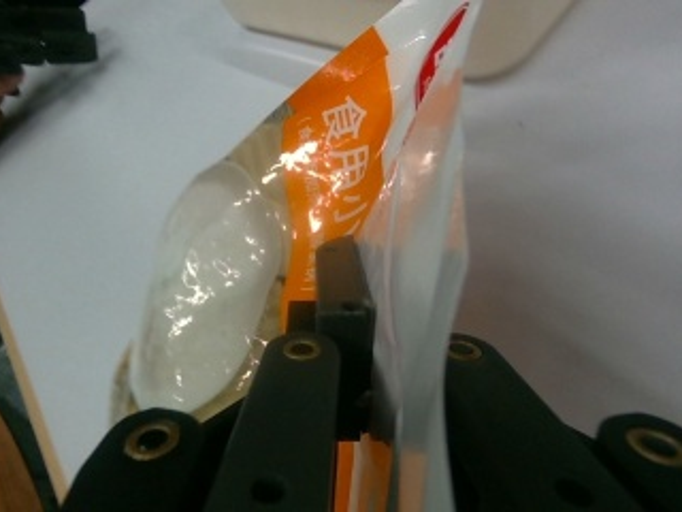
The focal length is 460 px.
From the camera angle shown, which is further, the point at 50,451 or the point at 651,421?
the point at 50,451

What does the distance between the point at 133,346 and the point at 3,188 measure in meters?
0.235

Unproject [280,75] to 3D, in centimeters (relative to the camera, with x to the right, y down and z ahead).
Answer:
(-3.6, -10.7, 27.3)

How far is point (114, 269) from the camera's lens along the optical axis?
237 mm

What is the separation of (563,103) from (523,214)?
0.054 metres

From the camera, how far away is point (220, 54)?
316mm

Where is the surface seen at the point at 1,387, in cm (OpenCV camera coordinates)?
(-26.2, 10.1, 33.6)

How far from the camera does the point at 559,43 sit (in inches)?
7.99

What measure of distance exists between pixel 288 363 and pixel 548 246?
4.67 inches

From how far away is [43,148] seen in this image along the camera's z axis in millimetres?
345

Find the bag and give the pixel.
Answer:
(284, 244)

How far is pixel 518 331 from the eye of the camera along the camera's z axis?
0.488ft

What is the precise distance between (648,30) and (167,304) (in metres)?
0.226

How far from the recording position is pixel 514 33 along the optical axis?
0.194 m

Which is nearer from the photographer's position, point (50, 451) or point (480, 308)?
point (480, 308)

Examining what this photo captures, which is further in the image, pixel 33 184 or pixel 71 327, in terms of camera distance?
pixel 33 184

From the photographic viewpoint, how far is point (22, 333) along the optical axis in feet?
0.783

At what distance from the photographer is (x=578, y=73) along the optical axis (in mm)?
191
